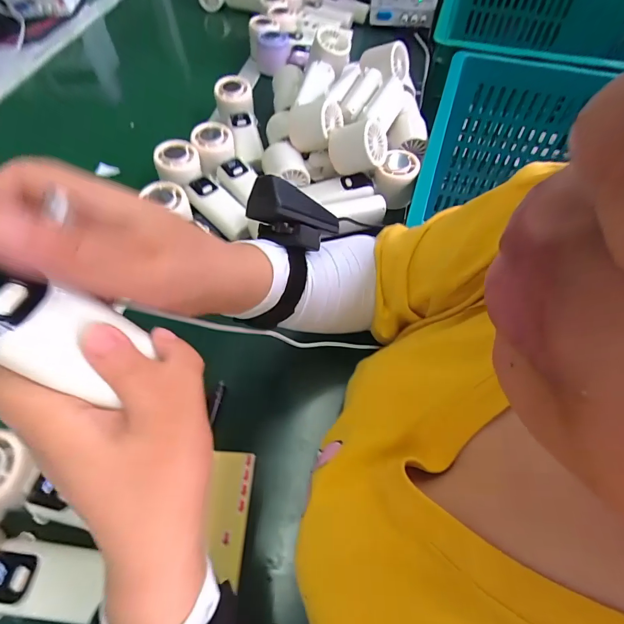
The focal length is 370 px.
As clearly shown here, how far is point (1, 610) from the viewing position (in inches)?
9.89

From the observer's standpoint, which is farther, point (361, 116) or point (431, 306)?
point (361, 116)

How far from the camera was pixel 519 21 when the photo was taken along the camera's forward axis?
0.852 meters

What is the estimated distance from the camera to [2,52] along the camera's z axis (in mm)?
725

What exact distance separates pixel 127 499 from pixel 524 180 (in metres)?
0.274

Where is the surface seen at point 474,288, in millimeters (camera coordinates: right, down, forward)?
(106, -16, 238)

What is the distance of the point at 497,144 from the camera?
2.337ft

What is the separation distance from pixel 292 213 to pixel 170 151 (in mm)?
325

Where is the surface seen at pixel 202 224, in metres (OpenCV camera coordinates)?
(-0.131, -0.104, 0.440)

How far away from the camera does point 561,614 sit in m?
0.136

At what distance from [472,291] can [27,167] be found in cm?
24.7

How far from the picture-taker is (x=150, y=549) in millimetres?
158

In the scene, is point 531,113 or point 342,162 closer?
point 342,162

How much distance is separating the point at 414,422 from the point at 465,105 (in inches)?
25.91

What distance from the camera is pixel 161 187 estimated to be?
1.430ft

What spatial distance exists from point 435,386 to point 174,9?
1413 millimetres

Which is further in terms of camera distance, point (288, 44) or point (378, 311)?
point (288, 44)

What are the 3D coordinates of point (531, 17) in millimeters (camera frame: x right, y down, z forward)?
(500, -673, 839)

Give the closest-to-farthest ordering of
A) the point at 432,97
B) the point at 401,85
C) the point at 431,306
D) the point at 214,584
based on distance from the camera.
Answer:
the point at 214,584, the point at 431,306, the point at 401,85, the point at 432,97

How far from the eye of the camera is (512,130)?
0.681 meters

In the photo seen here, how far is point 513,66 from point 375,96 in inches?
11.29

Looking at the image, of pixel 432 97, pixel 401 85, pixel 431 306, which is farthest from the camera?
pixel 432 97

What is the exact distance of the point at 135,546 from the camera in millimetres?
156
